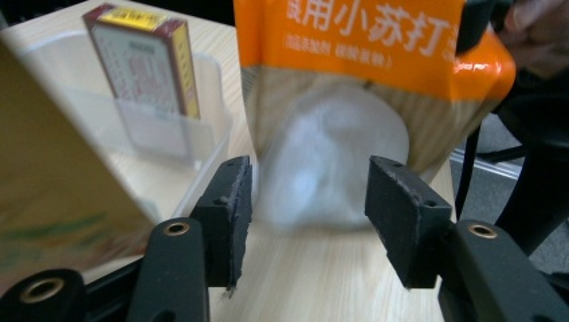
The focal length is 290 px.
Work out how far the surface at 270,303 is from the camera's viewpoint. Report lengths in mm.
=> 191mm.
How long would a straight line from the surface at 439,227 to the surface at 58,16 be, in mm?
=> 593mm.
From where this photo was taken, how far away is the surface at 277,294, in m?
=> 0.196m.
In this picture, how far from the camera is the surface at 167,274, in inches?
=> 2.1in.
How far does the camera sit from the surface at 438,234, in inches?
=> 2.9in.
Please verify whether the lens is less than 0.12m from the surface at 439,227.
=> Yes.
